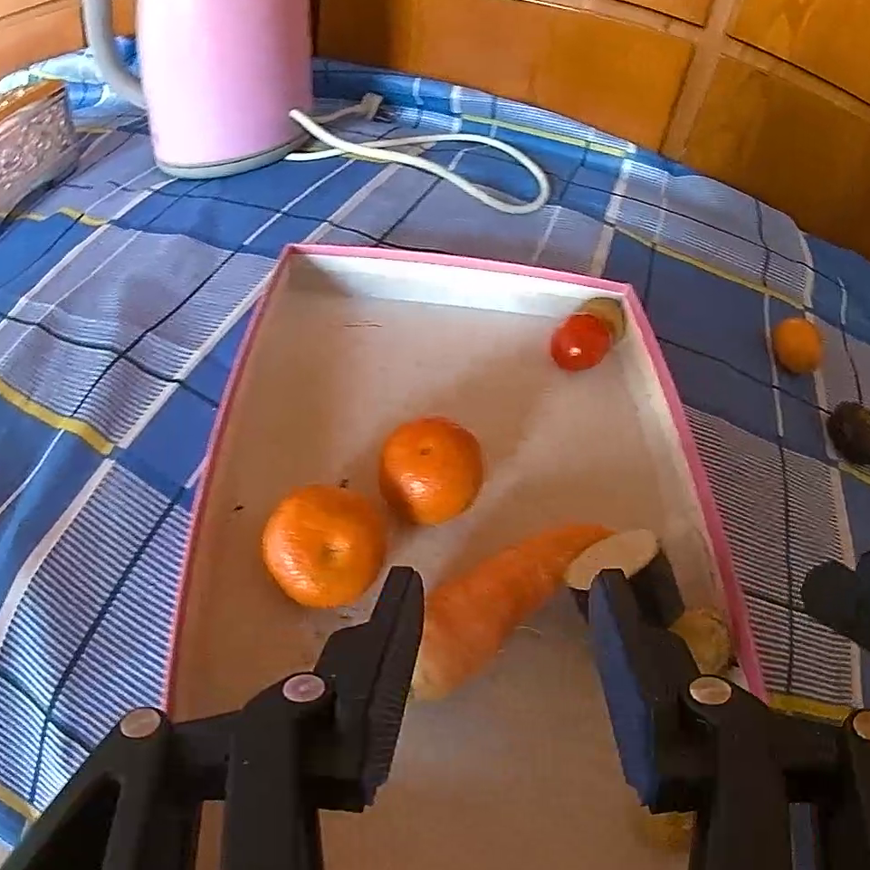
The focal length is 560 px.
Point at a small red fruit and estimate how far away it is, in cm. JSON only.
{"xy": [580, 342], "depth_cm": 27.2}
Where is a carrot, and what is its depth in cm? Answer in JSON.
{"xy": [474, 612], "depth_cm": 16.5}
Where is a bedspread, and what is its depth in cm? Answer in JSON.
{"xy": [33, 399], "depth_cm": 21.1}
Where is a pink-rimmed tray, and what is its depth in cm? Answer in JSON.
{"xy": [500, 853], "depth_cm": 14.2}
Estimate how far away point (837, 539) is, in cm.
25.7
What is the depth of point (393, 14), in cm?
42.1
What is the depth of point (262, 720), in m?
0.068
